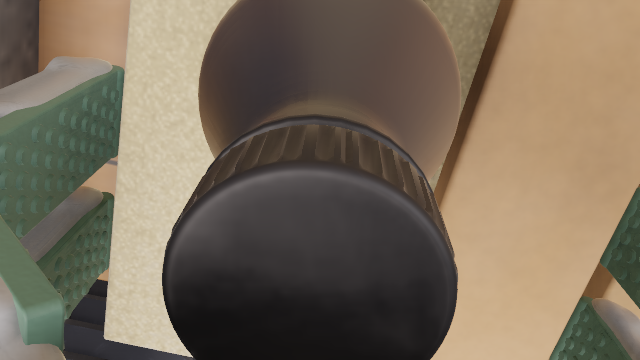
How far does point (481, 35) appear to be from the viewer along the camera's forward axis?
8.71 inches

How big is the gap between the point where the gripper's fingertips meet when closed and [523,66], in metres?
0.078

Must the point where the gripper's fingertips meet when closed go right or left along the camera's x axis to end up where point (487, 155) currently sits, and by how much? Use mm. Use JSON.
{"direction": "right", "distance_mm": 45}

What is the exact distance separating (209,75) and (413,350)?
0.073m

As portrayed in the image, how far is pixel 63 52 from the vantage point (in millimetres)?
242

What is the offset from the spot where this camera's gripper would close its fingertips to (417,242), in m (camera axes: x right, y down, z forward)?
(0.001, -0.005, -0.073)

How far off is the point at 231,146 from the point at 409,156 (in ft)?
0.070

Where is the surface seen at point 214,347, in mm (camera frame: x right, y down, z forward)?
(-12, 19, 62)

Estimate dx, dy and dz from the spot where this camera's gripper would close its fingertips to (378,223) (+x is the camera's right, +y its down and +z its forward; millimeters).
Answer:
(-3, -7, -74)

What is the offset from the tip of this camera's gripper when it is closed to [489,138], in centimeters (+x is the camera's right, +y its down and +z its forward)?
(4.5, -2.4, 4.6)

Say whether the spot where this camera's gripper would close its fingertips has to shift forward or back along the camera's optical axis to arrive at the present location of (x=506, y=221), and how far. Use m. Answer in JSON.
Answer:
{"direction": "forward", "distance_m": 0.058}

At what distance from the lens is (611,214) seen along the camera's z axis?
18.4cm

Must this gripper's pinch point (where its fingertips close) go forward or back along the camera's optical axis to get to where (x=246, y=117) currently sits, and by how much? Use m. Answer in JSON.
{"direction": "back", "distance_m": 0.040}

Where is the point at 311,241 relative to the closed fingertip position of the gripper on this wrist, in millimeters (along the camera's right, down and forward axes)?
(-10, -5, -73)

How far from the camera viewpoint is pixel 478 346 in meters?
0.209

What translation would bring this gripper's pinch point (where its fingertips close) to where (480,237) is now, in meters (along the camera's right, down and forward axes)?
(0.046, 0.009, 0.061)

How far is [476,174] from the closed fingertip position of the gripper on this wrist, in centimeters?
6.8

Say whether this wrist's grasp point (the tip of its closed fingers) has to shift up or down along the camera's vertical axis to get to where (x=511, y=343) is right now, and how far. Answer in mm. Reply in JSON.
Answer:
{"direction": "down", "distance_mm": 50}

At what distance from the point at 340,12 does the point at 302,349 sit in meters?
0.062

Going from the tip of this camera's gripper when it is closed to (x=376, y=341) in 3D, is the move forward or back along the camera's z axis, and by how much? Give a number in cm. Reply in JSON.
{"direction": "back", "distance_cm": 6.8}
